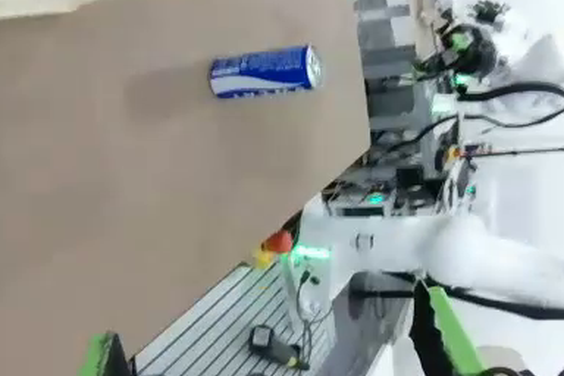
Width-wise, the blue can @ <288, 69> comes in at 5.0 cm.
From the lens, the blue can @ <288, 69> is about 58.7 cm away.
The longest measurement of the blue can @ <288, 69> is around 13.3 cm.
